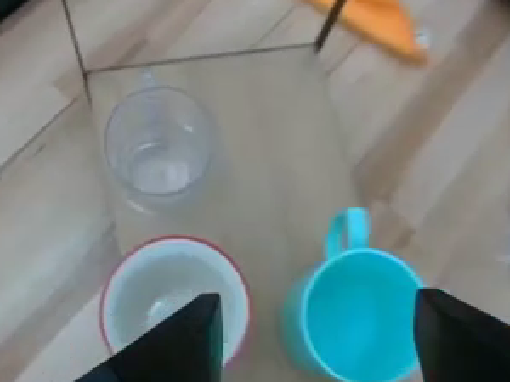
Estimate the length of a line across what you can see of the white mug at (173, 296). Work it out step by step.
Actual span ≈ 8.3 cm
Edge pixels: (102, 289), (249, 304)
Span in pixels = √((249 − 102)² + (304 − 289)²) = 148 px
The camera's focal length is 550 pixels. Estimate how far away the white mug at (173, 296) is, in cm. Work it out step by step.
Depth = focal length × actual span ÷ span in pixels = 550 × 8.3 ÷ 148 = 30.8 cm
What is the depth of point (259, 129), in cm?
45.8
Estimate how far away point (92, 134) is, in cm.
47.5
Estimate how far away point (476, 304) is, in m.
0.51
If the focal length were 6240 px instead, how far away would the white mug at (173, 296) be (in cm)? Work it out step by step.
Depth = focal length × actual span ÷ span in pixels = 6240 × 8.3 ÷ 148 = 349.9 cm
